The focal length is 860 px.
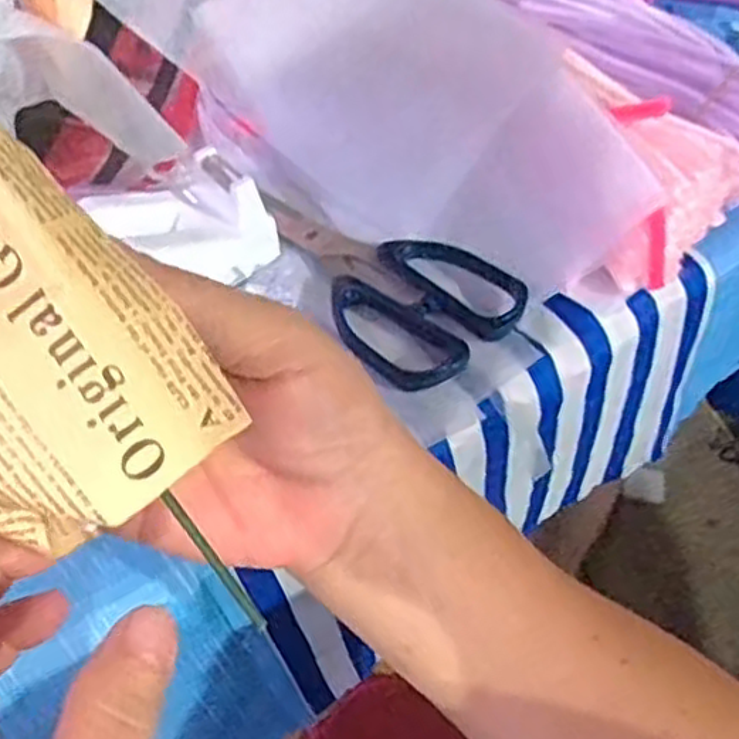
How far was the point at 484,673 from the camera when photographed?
25.8 cm

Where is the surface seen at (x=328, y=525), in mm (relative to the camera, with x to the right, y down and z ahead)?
(-12, 44, 236)

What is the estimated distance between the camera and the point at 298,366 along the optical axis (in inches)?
8.53

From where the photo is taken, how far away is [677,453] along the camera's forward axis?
121.1 centimetres

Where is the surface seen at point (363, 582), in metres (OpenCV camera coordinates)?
(-0.002, 0.063, 0.246)

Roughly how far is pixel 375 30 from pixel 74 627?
12.71 inches

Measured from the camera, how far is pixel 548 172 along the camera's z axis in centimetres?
40.4

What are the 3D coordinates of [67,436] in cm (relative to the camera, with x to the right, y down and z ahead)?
(-5.9, 1.3, 16.3)

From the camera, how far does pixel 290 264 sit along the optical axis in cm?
41.4

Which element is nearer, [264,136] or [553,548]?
[264,136]

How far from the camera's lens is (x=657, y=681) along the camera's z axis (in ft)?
0.890

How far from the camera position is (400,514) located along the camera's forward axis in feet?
0.808

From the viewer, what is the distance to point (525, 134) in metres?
0.411

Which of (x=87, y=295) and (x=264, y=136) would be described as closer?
(x=87, y=295)

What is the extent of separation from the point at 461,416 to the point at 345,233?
122 millimetres

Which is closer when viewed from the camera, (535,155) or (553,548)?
(535,155)

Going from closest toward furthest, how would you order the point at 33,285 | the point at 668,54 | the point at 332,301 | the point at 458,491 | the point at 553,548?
the point at 33,285
the point at 458,491
the point at 332,301
the point at 668,54
the point at 553,548

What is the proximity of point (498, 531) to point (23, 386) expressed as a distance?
0.509 feet

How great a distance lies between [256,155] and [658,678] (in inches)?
12.44

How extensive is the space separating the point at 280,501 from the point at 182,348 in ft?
0.233

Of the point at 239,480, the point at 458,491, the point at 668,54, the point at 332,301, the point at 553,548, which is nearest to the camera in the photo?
the point at 239,480

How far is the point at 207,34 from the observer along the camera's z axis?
479 millimetres

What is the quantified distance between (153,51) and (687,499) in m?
0.953
